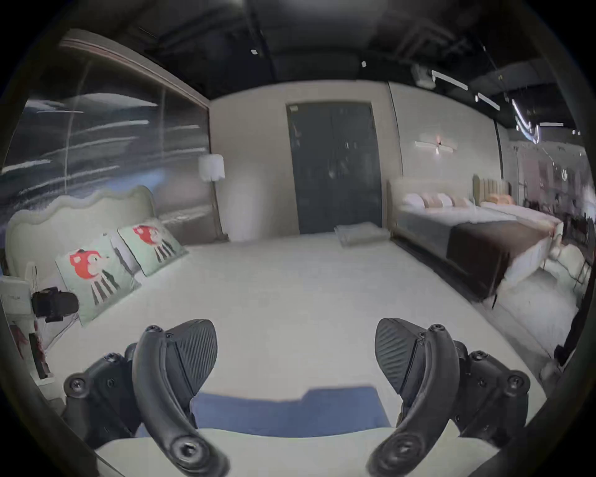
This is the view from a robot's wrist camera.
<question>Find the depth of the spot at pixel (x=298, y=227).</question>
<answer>290.5 cm</answer>
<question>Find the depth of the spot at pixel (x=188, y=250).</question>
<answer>123.7 cm</answer>
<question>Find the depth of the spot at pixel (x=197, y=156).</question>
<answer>222.2 cm</answer>
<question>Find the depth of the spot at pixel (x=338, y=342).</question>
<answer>36.5 cm</answer>
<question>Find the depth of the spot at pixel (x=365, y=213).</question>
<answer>280.5 cm</answer>
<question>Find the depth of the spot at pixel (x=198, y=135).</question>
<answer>218.6 cm</answer>
